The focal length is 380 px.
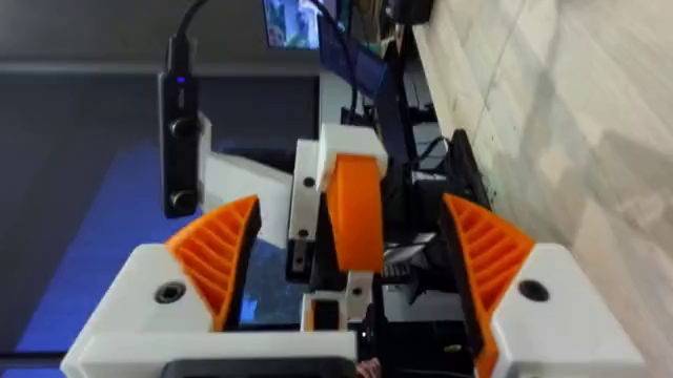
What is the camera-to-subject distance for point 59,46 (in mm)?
2451

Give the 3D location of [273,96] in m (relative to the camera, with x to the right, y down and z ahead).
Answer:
(-0.450, -0.589, 2.582)

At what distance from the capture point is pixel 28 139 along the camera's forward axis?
227.4 cm

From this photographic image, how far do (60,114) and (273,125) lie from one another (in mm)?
1319

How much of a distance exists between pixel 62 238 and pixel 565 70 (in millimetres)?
2342

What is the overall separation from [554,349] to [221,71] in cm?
287.8

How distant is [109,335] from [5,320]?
2.29 m

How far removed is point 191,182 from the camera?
0.34 meters

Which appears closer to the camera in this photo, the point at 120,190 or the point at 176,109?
the point at 176,109

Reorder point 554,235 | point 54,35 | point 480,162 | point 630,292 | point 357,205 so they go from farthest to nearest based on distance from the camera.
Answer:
point 54,35, point 480,162, point 554,235, point 630,292, point 357,205

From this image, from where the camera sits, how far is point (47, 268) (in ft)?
6.17

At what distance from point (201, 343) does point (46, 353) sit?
2169 mm

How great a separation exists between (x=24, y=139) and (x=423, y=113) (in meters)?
2.48

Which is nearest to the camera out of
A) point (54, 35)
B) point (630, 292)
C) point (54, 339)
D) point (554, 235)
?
point (630, 292)

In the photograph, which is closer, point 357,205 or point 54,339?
point 357,205

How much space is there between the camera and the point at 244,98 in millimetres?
2565

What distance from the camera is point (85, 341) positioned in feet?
0.33

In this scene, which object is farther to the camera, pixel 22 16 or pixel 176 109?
pixel 22 16

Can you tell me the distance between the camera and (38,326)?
5.734 ft

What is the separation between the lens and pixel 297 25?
1.39m

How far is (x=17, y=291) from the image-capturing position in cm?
182.0

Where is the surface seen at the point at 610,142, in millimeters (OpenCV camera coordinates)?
(163, -25, 232)

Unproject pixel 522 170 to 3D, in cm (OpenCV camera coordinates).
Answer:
(15.8, -1.1, 33.7)
